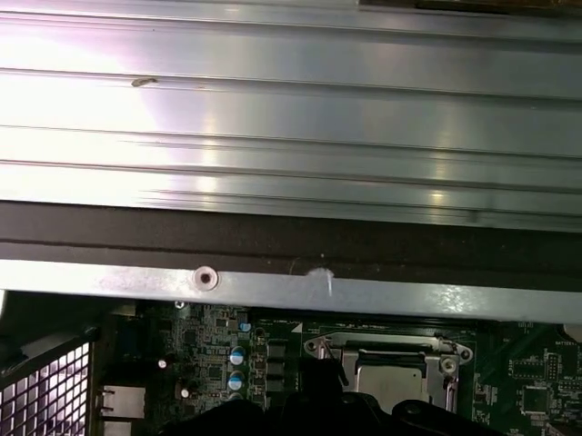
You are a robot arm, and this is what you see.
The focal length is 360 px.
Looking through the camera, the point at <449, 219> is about 25.8 centimeters away.
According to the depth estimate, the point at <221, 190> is 26.4 centimeters from the camera.
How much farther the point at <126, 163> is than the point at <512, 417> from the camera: 4.2 centimeters.
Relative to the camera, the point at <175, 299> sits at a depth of 7.3 centimeters.
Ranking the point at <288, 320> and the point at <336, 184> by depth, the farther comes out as the point at <336, 184>.
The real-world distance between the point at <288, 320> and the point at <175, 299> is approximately 15.6 centimeters.
